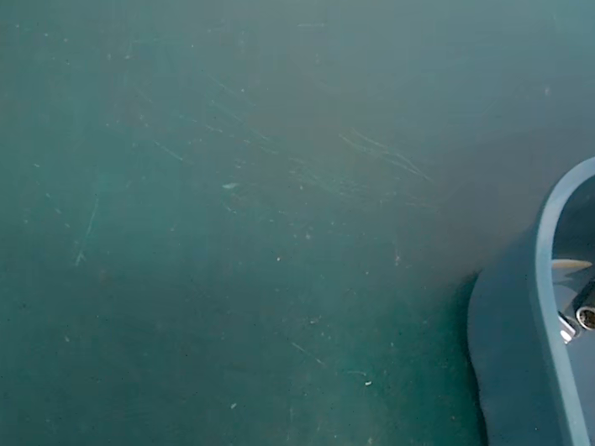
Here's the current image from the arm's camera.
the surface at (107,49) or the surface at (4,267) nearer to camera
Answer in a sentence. The surface at (4,267) is closest.
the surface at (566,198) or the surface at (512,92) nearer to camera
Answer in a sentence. The surface at (566,198) is closest.
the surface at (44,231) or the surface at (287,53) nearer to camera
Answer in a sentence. The surface at (44,231) is closest.
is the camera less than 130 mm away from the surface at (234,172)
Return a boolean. False
